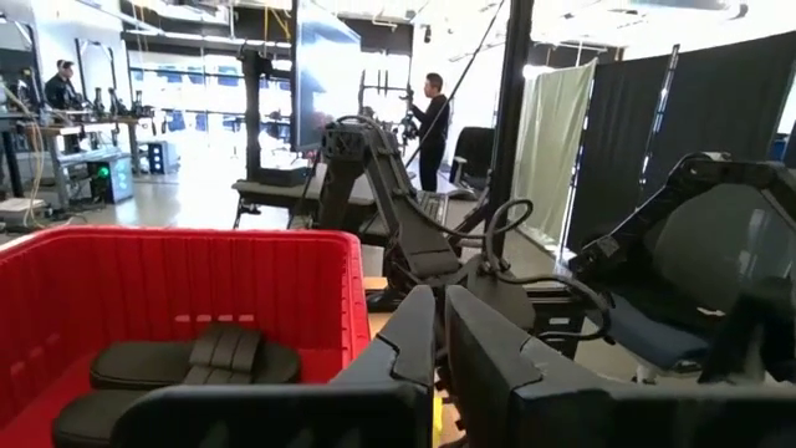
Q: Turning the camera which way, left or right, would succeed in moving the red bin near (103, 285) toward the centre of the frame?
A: Left.
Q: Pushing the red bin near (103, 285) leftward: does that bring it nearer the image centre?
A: No.
